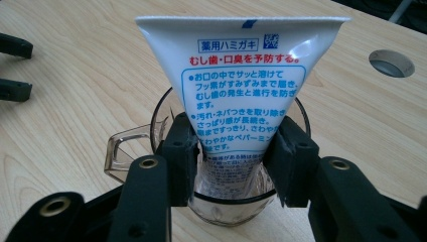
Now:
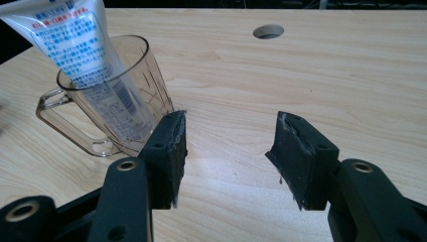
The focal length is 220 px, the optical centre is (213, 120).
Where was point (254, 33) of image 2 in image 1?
[369, 58]
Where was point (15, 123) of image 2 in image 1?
[50, 91]
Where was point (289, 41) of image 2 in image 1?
[422, 92]
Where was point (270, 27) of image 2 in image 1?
[391, 54]
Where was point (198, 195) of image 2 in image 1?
out of view
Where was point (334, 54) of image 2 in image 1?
out of view
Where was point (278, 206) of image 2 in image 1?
out of view
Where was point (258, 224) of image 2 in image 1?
out of view
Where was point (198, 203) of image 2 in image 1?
out of view
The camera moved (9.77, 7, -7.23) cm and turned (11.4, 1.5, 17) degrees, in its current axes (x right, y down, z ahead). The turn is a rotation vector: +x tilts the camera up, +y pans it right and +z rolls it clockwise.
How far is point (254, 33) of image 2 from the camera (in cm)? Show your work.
In image 1: (369, 58)
Lens distortion: small
Without the rotation = (369, 58) rotated by (-11.4, -1.5, -17) degrees = (336, 65)
Shift in x = 336 - 254 = 82 px
Pixels from centre = 336 - 213 = 123 px
Depth = (focal length * move right - pixels from centre * move ahead) / shift = (220 * 9.77 - 123 * (-7.23)) / 82 = (2149.4 - (-889.29)) / 82 = 3038.69 / 82 = 37.1 cm
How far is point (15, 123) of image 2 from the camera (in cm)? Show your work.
In image 1: (50, 91)
Lens distortion: small
Without the rotation = (50, 91) rotated by (-11.4, -1.5, -17) degrees = (43, 186)
Shift in y = 186 - 123 = 63 px
Pixels from centre = 186 - 120 = 66 px
Depth = (focal length * move down - pixels from centre * move ahead) / shift = (220 * 7 - 66 * (-7.23)) / 63 = (1540 - (-477.18)) / 63 = 2017.18 / 63 = 32.0 cm
